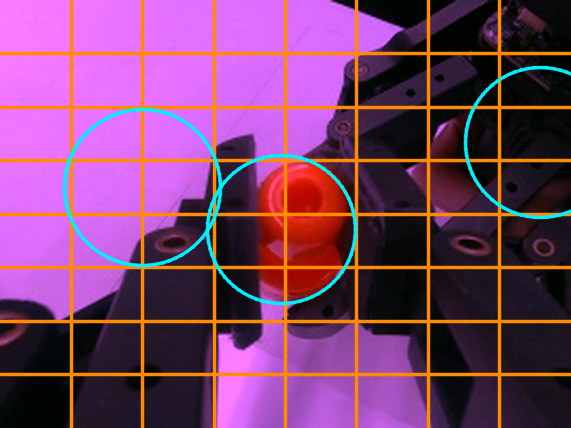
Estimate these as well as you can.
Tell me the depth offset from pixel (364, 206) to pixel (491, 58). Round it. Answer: ~5 cm.
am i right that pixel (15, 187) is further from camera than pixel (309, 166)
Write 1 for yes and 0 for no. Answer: 1
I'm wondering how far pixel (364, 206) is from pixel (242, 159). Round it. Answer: ~3 cm.
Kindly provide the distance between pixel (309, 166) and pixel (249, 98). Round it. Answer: ~22 cm.
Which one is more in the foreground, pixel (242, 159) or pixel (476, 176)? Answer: Pixel (242, 159).
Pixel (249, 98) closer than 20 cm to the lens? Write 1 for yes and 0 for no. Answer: 0
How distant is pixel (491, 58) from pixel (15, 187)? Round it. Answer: ~21 cm.
